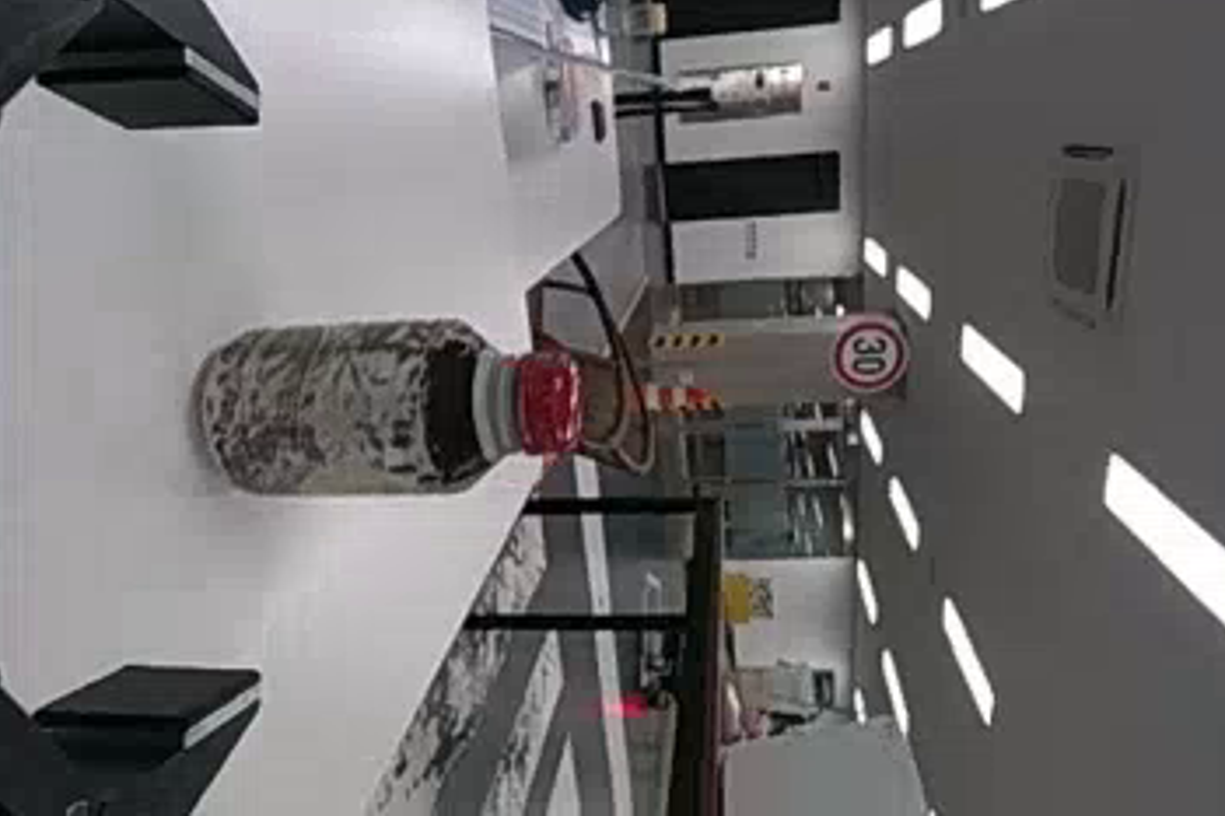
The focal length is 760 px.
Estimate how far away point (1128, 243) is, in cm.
326.7
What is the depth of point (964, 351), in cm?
551.3
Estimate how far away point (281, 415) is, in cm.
26.2
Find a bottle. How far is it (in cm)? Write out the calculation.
Position in the image: (362, 408)
Opposite edges: (197, 406), (579, 406)
Apparent span = 579 - 197 = 382 px
Real span ≈ 13.5 cm
Depth = focal length * real span / apparent span = 760 * 13.5 / 382 = 26.9 cm
